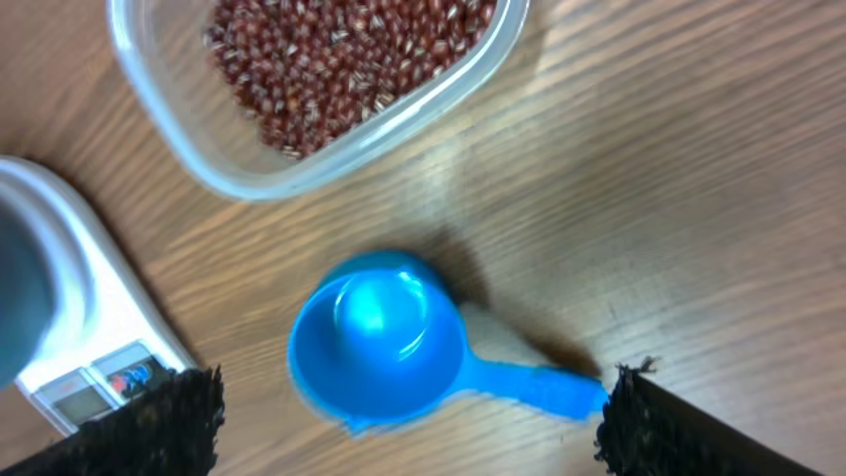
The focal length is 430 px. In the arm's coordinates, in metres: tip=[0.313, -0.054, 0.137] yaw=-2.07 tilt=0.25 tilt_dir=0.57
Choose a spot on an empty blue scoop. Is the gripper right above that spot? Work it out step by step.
Empty blue scoop: pixel (384, 341)
Where the gripper would land: (482, 218)
Offset right in the picture ≈ -0.054 m
Offset up in the picture ≈ -0.077 m
Picture right, in the arm's axes = (cos(yaw), sin(yaw)) = (cos(-2.07), sin(-2.07)) = (-0.479, -0.878)
Picture up, in the arm's axes = (-sin(yaw), cos(yaw)) = (0.878, -0.479)
Move = offset right × picture right + offset up × picture up = -0.054 × (-0.479, -0.878) + (-0.077) × (0.878, -0.479) = (-0.042, 0.084) m
Target = tip + move = (0.313, -0.054) + (-0.042, 0.084) = (0.271, 0.030) m
Distance to move = √((-0.042)² + 0.084²) = 0.094 m
Lined up (within 0.02 m)? 0.094 ≥ 0.02, so no
